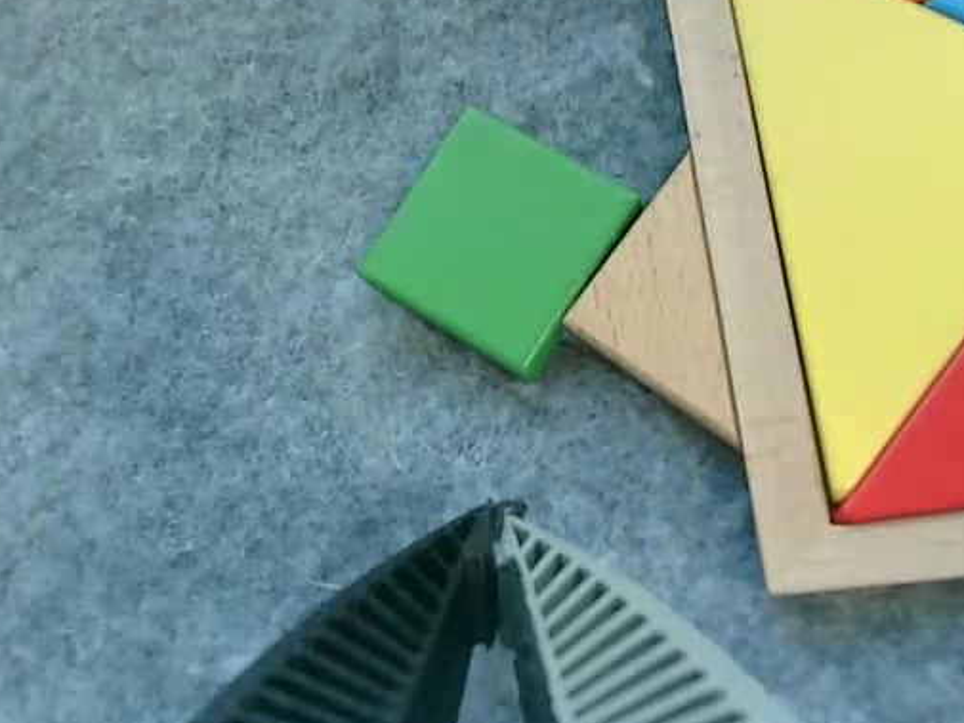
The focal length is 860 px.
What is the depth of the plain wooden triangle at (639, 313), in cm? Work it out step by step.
True span ≈ 2.3 cm
Edge pixels: (568, 326), (714, 301)
Span in pixels = √((714 - 568)² + (326 - 301)²) = 148 px
Distance = focal length · true span / span in pixels = 860 · 2.3 / 148 = 13.4 cm
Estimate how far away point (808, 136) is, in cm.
13.0
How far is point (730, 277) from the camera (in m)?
0.130
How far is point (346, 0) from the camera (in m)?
0.171
